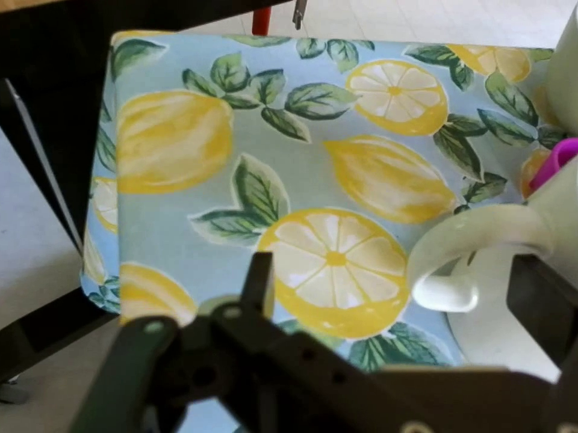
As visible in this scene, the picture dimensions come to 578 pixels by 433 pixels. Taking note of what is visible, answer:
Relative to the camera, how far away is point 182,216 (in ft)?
0.72

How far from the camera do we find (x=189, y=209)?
8.79 inches

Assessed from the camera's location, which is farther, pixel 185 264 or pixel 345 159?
pixel 345 159

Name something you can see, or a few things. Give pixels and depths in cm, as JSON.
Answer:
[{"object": "mug handle", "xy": [465, 234], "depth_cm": 15.6}]

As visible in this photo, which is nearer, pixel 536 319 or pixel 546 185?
pixel 536 319

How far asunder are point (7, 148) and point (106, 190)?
0.86 metres

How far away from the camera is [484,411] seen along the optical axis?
0.271 feet

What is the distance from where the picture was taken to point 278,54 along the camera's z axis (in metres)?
0.30

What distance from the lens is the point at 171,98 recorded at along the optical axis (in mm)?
263

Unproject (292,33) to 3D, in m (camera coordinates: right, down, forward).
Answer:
(0.015, -0.652, 1.569)

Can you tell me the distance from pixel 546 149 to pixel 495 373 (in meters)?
0.27

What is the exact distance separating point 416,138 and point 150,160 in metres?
0.17

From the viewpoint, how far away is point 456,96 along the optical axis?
32.2cm

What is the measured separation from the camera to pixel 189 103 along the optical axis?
263 millimetres

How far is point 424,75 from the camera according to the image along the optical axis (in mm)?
326

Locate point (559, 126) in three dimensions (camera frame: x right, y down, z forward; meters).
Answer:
(0.208, -0.069, 0.329)

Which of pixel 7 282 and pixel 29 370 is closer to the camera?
pixel 29 370

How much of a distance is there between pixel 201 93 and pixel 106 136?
0.419ft
